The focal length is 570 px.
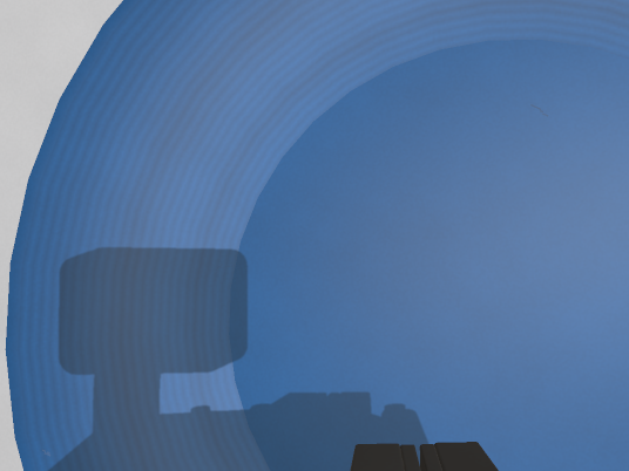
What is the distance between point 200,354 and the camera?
0.478 ft

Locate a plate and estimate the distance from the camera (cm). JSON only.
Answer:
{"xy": [400, 231], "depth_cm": 14.0}

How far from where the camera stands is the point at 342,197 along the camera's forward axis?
0.471ft

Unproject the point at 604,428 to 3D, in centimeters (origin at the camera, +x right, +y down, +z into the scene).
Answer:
(6.7, 4.5, 13.0)

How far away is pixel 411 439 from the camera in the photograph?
5.42 inches

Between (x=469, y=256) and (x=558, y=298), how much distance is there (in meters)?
0.023

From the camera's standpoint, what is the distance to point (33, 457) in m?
0.139

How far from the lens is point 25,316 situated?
0.141 metres

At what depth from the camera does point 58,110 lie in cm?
14.2

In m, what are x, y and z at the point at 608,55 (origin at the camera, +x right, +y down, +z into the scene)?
(0.070, -0.043, 0.133)

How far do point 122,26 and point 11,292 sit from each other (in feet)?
0.229

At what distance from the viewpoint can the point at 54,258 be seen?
0.142 m

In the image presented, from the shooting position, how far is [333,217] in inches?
5.65

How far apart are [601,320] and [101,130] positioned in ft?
0.419
